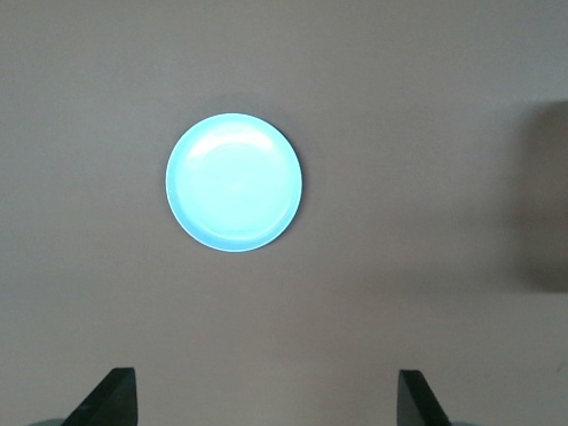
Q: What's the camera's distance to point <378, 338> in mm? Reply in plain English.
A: It's roughly 625 mm from the lens.
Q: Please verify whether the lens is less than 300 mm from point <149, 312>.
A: No.
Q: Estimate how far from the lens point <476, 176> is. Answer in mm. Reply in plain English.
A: Somewhere near 589 mm.
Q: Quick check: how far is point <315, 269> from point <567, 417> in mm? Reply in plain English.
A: It comes to 422 mm.
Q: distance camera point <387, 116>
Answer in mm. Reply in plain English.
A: 591 mm.
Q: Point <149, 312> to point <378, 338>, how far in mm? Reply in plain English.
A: Estimated: 335 mm.
